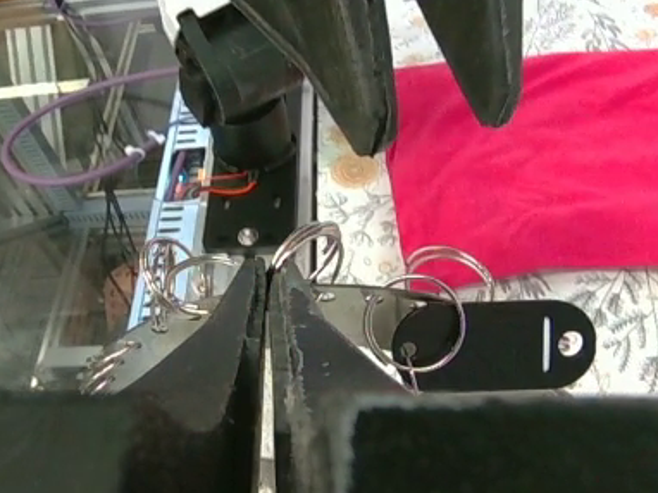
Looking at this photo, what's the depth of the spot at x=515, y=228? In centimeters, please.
Roughly 46.9 centimeters.
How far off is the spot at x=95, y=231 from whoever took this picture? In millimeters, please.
Its depth is about 530 millimeters.
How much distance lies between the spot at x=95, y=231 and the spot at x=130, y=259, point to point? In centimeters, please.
Looks like 4.5 centimeters.
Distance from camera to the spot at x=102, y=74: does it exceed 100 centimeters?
Nope
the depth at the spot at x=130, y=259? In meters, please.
It's roughly 0.511 meters from the lens.
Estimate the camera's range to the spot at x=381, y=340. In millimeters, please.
Depth: 162 millimeters.
